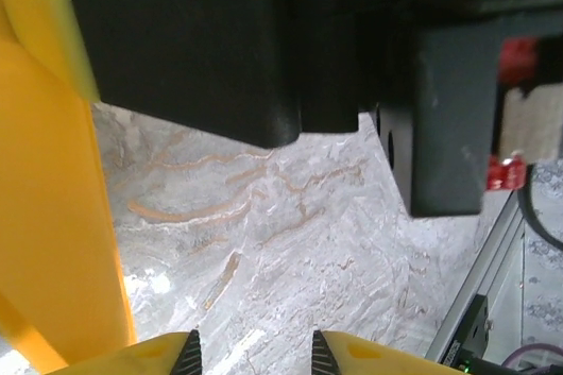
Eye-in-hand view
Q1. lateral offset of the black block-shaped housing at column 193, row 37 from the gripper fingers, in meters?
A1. left by 0.010

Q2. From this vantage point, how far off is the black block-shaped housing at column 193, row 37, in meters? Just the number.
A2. 0.065

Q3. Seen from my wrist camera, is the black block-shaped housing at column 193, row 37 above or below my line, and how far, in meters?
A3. up by 0.066

